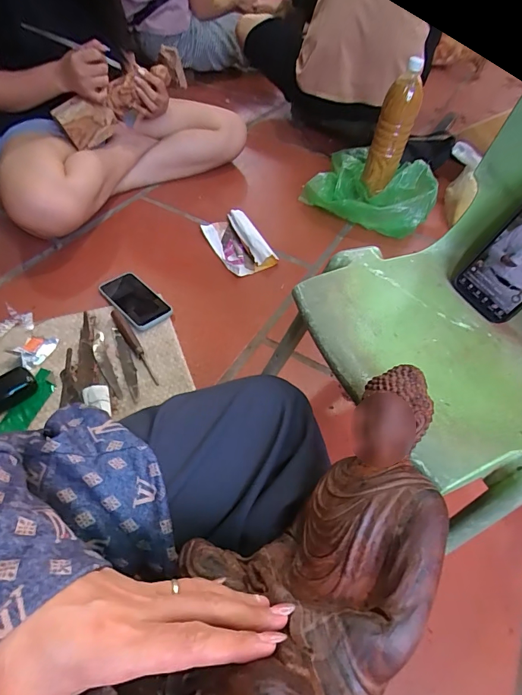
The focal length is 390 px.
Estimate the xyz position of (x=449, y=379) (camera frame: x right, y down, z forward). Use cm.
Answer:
(18.7, 3.2, 38.6)

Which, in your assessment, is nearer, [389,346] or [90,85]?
[389,346]

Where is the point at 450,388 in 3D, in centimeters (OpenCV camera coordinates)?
(18.3, 4.0, 37.5)

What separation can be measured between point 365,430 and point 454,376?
14.1 centimetres

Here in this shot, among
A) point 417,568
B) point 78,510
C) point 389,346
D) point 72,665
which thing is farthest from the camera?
point 389,346

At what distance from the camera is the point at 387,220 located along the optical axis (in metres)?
0.881

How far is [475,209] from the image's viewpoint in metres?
0.467

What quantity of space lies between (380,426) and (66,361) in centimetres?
56.6

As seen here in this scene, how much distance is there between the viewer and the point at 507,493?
328 mm

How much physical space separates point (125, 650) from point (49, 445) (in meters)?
0.175

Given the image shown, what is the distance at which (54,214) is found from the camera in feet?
2.404

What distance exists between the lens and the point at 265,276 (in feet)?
2.767

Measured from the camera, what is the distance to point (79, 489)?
0.305 metres

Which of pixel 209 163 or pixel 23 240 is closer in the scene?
pixel 23 240

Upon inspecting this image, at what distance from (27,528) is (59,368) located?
19.28 inches

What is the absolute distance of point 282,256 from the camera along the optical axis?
894 mm

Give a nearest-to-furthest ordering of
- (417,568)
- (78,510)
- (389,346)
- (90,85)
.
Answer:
(417,568)
(78,510)
(389,346)
(90,85)

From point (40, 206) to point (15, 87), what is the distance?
293 mm

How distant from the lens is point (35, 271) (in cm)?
79.7

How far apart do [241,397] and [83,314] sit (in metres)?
0.480

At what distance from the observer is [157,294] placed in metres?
0.764

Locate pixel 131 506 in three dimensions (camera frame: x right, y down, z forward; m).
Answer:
(-0.103, 0.127, 0.311)

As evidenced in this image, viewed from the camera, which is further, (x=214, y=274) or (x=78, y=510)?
(x=214, y=274)
